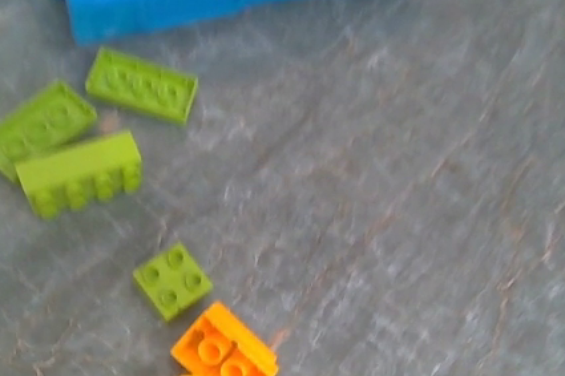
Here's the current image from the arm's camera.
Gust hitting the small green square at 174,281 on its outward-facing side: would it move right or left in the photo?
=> right
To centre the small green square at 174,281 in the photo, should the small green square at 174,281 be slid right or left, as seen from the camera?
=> right
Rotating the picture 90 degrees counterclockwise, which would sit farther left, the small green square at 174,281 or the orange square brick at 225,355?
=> the small green square
